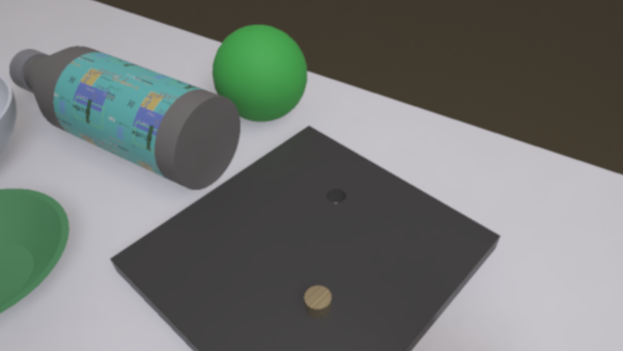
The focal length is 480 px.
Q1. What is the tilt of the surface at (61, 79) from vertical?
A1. 54 degrees

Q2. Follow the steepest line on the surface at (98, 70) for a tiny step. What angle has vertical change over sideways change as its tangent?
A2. 7 degrees

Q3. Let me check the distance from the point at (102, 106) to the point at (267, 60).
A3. 10.4cm

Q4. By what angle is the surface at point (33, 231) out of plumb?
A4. 48 degrees

